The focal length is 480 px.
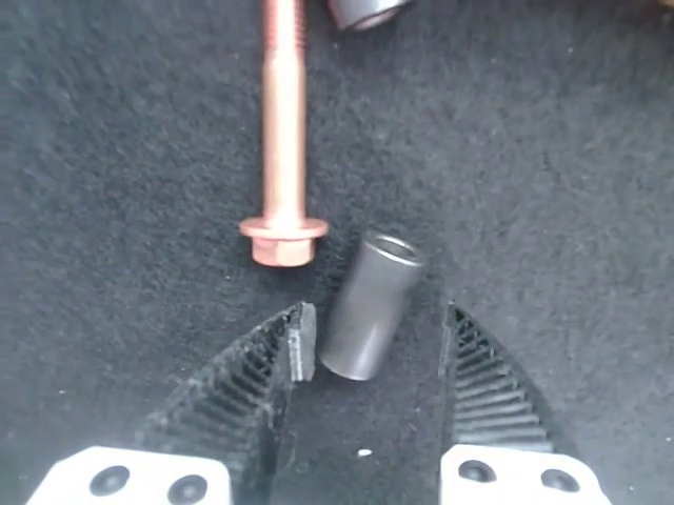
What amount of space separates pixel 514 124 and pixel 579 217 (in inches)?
1.21

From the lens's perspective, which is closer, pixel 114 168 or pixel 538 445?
pixel 538 445

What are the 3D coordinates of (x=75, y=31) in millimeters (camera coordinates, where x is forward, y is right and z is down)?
(133, -71, -60)

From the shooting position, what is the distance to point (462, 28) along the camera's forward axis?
0.121 meters

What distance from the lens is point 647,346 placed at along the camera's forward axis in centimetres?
13.4

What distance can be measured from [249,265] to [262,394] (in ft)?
0.169

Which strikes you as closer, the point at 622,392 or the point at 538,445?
the point at 538,445

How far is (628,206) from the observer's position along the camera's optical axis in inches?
4.96

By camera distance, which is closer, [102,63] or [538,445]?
[538,445]

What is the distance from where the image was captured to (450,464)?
0.262 ft

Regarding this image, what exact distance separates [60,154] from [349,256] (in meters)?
0.091

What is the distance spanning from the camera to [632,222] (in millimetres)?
127

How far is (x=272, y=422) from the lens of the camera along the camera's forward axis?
100 mm

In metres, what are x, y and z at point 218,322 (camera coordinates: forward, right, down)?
(0.148, -0.035, 0.024)

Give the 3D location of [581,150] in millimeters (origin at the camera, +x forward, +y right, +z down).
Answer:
(124, 64, -25)

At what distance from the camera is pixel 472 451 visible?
0.083 meters

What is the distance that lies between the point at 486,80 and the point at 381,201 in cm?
4.1

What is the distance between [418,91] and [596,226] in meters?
0.060

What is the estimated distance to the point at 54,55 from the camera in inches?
5.32

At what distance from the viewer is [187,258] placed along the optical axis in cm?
14.3
